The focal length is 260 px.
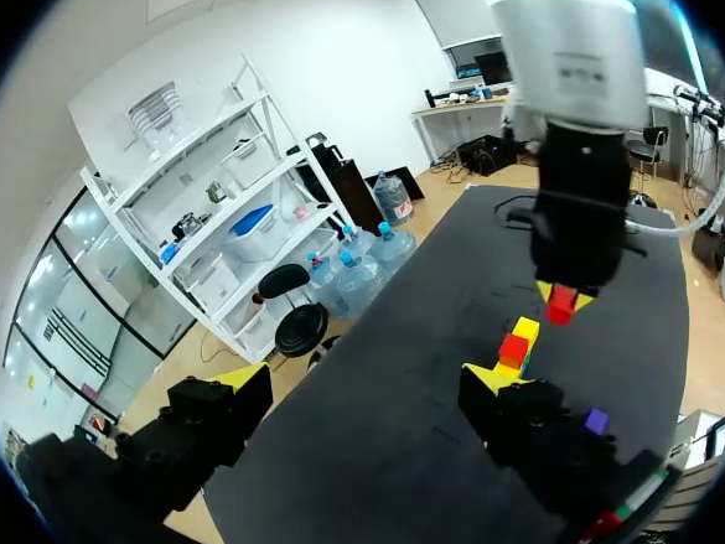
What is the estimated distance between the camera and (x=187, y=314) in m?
2.75

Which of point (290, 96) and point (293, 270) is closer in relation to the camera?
point (293, 270)

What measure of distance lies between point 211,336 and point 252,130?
199.9 cm

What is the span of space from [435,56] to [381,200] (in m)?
2.08

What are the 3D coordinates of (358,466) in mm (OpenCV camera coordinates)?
(-6, 309, 330)

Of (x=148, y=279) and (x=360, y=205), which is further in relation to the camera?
(x=148, y=279)

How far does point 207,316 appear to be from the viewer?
130.5cm

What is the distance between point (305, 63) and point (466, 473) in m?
2.50

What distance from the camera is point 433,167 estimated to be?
2783mm

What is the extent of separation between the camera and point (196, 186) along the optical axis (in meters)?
1.44

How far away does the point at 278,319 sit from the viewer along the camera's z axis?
158.9 cm

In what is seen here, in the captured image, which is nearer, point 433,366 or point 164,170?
point 433,366

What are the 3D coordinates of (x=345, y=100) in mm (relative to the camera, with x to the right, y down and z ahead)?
(-155, -1506, 1941)

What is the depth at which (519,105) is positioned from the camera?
0.12m

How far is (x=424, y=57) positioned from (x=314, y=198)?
2201mm

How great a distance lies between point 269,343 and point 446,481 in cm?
153.3

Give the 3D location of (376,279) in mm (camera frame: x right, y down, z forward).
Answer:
(70, 38, 1334)

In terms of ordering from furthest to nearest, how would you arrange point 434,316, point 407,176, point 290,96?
point 407,176 → point 290,96 → point 434,316

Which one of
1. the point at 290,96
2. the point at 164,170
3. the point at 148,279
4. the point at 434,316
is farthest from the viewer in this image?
the point at 148,279

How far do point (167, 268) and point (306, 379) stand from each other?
1086mm

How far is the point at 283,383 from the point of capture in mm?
1526

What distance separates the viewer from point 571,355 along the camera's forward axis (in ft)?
0.97

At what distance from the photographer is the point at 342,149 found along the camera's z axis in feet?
6.89
